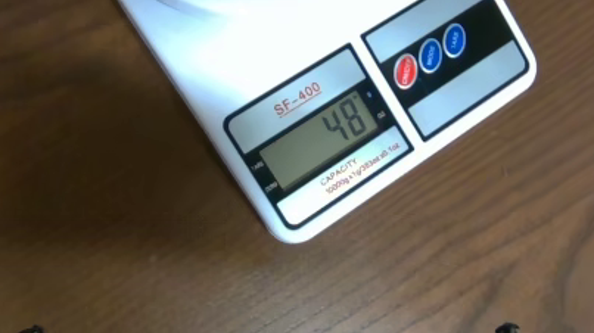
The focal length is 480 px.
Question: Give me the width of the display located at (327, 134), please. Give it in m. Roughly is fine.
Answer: approximately 0.02 m

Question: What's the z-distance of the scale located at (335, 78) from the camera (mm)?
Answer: approximately 208 mm

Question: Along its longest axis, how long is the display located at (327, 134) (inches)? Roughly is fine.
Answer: approximately 2 in

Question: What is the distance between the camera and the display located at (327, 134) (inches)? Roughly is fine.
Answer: approximately 8 in

